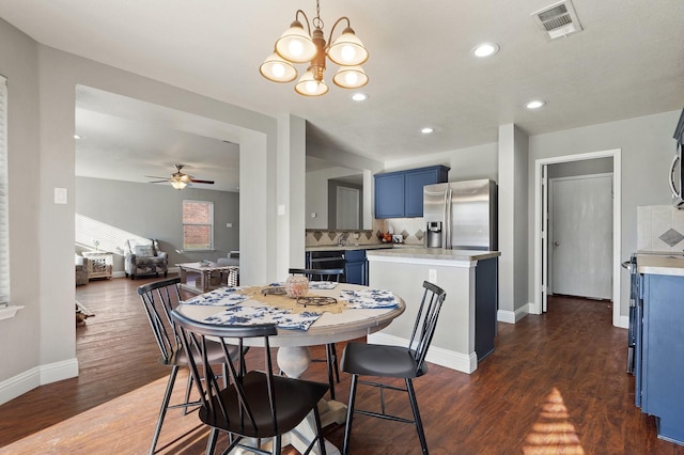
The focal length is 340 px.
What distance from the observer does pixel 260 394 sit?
137 cm

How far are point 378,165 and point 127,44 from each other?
4.53m

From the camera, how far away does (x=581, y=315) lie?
4.43 meters

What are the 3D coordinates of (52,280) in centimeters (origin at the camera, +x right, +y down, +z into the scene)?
(-212, 39, 247)

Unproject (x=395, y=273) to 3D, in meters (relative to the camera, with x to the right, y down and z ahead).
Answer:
(0.49, 0.42, 3.03)

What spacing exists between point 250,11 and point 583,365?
3.60 meters

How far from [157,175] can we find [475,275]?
7.72 meters

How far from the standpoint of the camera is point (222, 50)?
8.10 feet

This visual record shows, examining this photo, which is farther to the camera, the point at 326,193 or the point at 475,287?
the point at 326,193

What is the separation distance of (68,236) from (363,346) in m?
2.36

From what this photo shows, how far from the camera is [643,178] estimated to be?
3789mm

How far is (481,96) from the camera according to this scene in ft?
10.8

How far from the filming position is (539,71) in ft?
9.04

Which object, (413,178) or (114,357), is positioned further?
(413,178)

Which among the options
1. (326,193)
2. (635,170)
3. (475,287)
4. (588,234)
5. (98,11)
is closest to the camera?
(98,11)

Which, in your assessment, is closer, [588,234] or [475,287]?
[475,287]

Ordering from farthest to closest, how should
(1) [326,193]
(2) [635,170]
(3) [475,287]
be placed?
(1) [326,193], (2) [635,170], (3) [475,287]

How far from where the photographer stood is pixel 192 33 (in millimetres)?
2254

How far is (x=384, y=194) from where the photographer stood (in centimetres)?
609

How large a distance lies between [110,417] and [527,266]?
4710 mm

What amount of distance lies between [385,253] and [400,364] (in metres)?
1.48

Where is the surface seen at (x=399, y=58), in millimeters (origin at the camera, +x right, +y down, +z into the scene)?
(436, -1293, 2566)

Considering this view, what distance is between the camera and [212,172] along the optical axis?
25.1 ft
